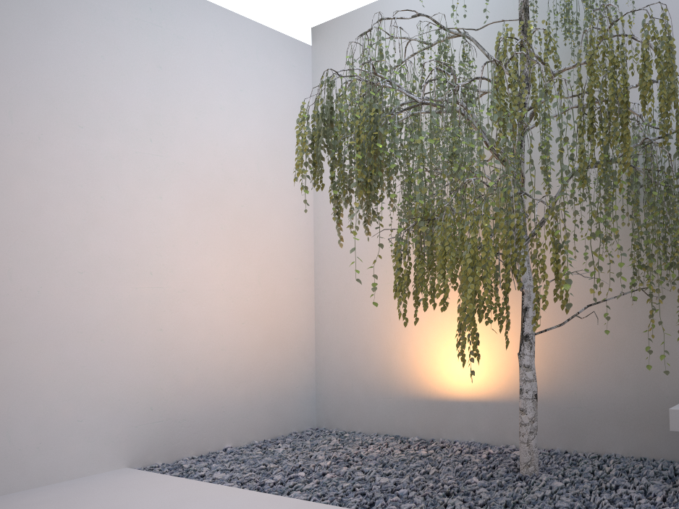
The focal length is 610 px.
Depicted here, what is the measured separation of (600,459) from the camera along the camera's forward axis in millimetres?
3239

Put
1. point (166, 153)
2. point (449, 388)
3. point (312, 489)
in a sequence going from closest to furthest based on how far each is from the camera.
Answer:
1. point (312, 489)
2. point (449, 388)
3. point (166, 153)

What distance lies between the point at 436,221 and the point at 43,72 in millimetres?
2599

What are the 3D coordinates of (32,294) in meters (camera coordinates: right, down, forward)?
(-1.65, 0.24, 4.02)

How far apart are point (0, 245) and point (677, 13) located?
3.96 meters

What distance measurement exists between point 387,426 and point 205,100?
2.73 meters

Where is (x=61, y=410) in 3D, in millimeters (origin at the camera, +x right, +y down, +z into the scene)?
(-1529, 910, 4048)

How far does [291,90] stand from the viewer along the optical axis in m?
5.38

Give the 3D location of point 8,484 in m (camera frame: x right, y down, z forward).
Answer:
(-1.70, 1.26, 3.85)

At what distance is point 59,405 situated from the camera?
159 inches

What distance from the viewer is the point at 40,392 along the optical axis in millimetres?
3996

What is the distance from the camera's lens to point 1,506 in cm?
358

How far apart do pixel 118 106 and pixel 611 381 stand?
3566 mm

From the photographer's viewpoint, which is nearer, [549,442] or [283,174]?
[549,442]

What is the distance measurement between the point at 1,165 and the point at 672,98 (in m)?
3.54

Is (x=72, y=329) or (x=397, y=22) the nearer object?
(x=72, y=329)

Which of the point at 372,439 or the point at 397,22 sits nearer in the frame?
the point at 372,439

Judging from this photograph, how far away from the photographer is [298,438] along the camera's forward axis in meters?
4.91

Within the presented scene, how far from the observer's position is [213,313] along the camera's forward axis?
4.74 m

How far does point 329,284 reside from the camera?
5224mm

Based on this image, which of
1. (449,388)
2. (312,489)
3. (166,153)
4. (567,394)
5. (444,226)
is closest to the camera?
(444,226)

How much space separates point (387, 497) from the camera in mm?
3037

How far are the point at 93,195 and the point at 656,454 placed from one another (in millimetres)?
3749
